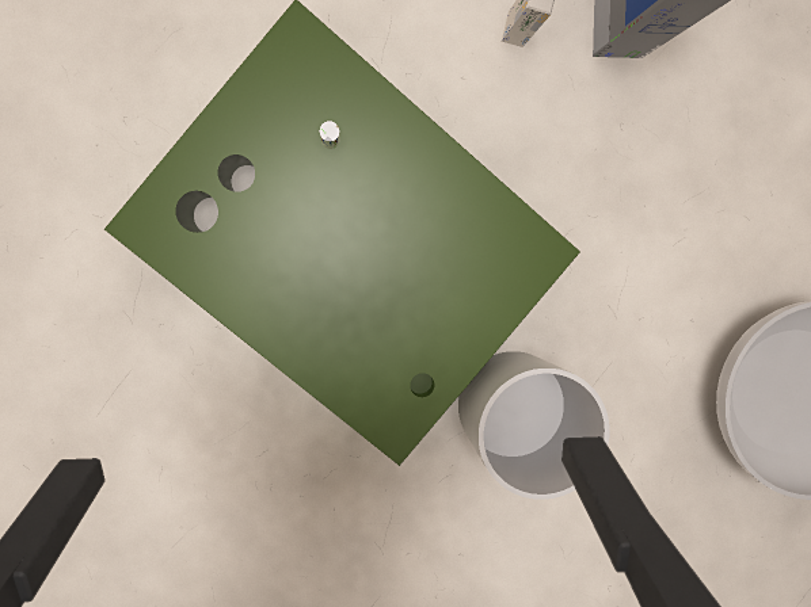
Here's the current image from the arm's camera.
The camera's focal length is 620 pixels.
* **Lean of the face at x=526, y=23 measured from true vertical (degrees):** 0°
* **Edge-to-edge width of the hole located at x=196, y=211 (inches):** 0.9 inches
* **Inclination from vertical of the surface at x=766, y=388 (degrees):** 90°
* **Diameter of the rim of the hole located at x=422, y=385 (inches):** 0.5 inches
